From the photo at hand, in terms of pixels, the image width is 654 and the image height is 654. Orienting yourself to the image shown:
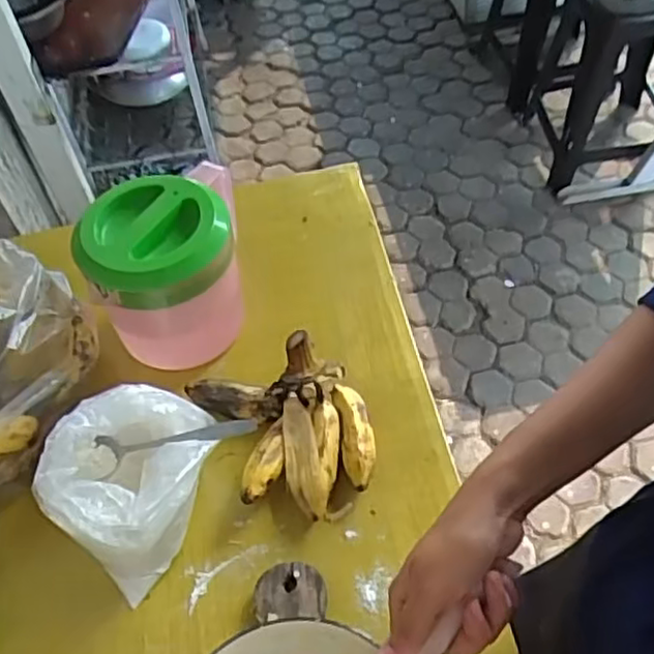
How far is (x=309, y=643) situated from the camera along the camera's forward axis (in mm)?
483

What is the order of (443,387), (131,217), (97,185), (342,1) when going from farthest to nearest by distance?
(342,1) > (97,185) > (443,387) > (131,217)

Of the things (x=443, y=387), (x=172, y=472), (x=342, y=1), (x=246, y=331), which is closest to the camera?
(x=172, y=472)

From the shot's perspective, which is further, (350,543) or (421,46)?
(421,46)

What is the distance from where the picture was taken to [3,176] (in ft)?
3.57

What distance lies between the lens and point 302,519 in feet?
1.94

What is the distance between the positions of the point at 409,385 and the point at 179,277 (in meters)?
0.23

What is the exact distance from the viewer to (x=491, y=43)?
225.1cm

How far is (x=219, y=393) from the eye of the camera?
0.66 metres

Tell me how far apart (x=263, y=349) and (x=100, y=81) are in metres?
1.58

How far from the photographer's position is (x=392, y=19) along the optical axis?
2.46m

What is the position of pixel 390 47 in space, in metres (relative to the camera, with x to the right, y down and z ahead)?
(0.214, -0.942, 2.351)

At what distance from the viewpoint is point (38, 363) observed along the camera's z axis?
1.932 feet

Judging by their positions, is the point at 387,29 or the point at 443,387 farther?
the point at 387,29

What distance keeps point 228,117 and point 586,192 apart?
3.521ft

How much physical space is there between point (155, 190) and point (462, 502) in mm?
404

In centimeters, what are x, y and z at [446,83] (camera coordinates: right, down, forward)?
(37.6, -76.7, 219.8)

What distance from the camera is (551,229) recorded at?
1803 mm

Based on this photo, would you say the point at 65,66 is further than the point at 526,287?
No

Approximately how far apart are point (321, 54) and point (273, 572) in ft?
6.79

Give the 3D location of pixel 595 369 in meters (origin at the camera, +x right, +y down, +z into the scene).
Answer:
(0.160, 0.026, 0.416)

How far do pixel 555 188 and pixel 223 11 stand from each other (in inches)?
54.62

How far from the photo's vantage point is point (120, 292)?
23.18 inches
